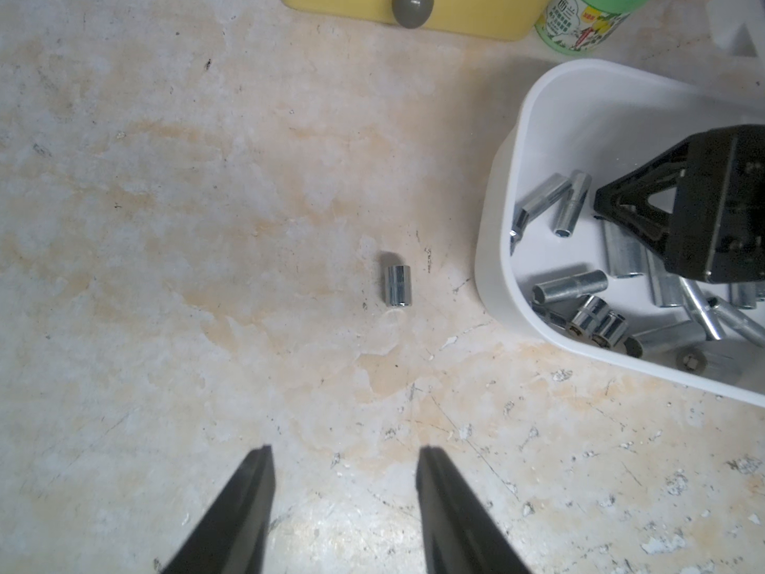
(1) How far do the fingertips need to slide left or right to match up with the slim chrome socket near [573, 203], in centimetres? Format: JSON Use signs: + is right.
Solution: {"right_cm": 15.8}
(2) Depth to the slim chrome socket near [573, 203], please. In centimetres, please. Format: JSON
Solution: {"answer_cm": 25.4}
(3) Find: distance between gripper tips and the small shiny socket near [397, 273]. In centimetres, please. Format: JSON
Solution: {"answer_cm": 14.8}
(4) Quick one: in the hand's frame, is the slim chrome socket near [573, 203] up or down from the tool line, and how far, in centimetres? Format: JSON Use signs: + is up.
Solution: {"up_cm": 1.0}
